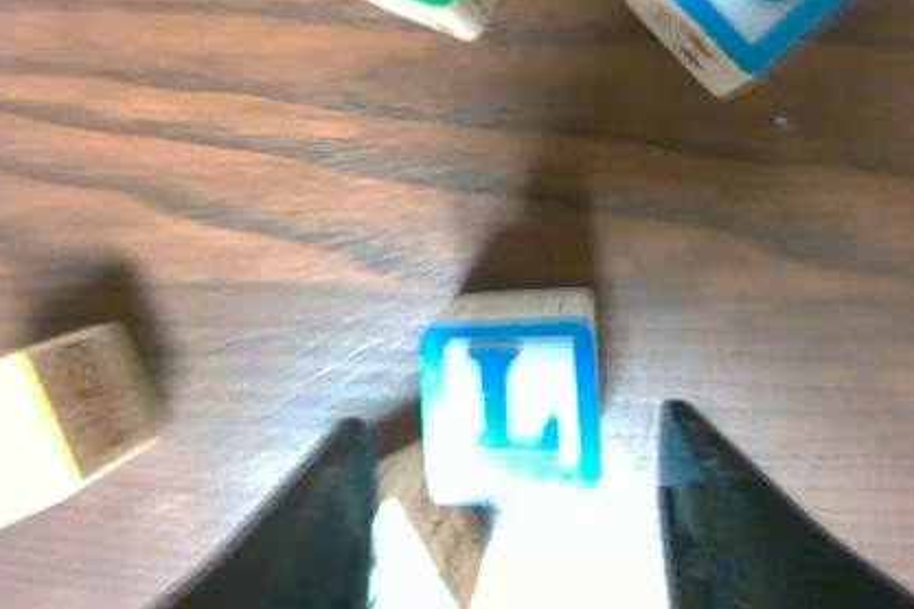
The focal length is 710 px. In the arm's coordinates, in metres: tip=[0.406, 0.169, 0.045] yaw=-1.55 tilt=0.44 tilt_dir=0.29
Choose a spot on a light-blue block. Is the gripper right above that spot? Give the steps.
Light-blue block: at (509, 351)
Spot straight below the gripper: (519, 415)
Offset right in the picture ≈ -0.002 m
Offset up in the picture ≈ 0.011 m
Picture right, in the arm's axes = (cos(yaw), sin(yaw)) = (cos(-1.55), sin(-1.55)) = (0.021, -1.000)
Picture up, in the arm's axes = (-sin(yaw), cos(yaw)) = (1.000, 0.021)
Move = offset right · picture right + offset up · picture up = -0.002 · (0.021, -1.000) + 0.011 · (1.000, 0.021) = (0.011, 0.002) m
New position = tip + move = (0.406, 0.169) + (0.011, 0.002) = (0.417, 0.171) m
Length of the move = √(0.011² + 0.002²) = 0.011 m
Lined up (within 0.02 m)? 0.011 < 0.02, so yes
